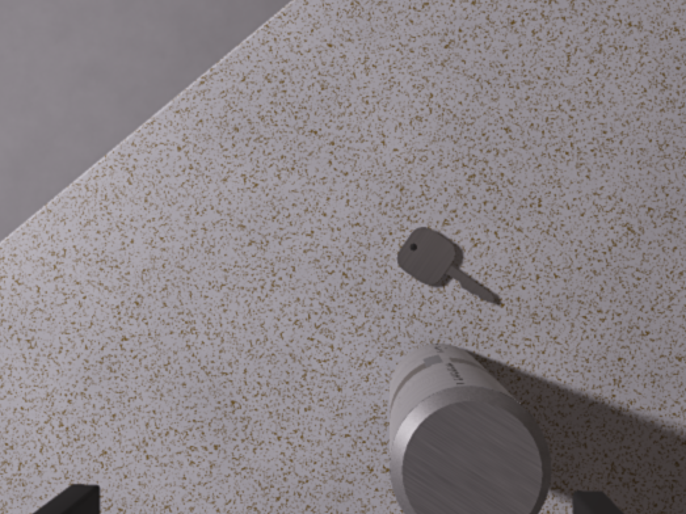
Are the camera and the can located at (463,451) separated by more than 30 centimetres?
No.
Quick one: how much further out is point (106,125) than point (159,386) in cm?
81.2 centimetres.
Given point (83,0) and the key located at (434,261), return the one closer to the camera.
The key located at (434,261).
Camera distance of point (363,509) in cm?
33.1 centimetres.
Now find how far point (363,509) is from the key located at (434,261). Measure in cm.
13.9 centimetres.
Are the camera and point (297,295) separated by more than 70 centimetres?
No.
